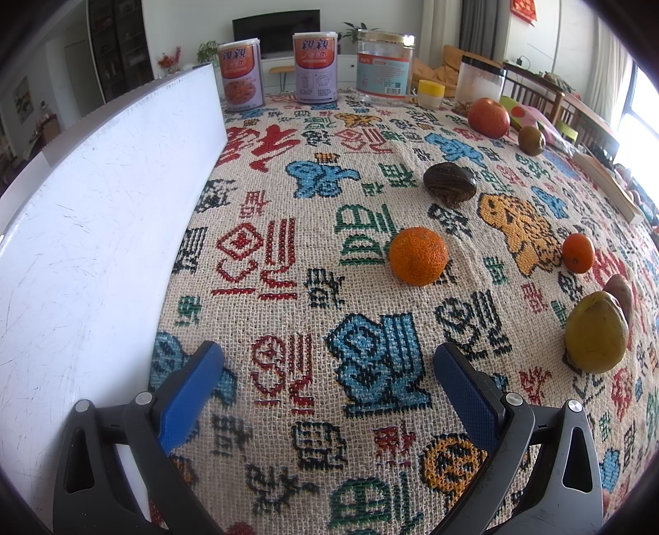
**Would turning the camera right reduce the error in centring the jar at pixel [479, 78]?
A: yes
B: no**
A

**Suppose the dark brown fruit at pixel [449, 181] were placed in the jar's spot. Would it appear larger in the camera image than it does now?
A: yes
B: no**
B

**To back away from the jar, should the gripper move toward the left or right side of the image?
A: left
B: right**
A

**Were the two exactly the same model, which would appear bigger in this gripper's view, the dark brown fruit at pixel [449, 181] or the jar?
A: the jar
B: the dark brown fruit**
B

